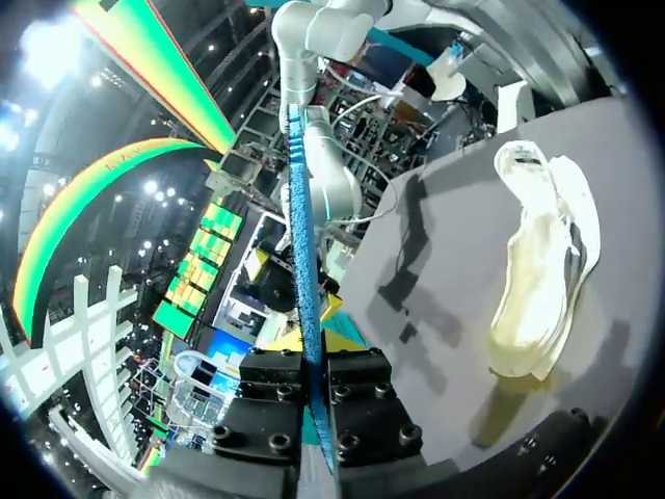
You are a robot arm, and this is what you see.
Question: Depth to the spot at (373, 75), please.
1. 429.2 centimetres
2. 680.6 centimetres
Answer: 1

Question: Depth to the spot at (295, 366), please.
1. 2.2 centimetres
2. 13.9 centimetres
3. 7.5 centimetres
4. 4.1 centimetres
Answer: 3

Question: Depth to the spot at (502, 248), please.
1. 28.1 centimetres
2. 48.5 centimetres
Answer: 1

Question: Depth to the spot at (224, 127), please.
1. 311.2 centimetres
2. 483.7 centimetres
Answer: 2

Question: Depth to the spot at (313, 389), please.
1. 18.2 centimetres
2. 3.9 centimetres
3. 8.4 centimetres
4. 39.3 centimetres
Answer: 3

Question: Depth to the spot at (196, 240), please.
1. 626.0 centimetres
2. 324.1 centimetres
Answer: 1

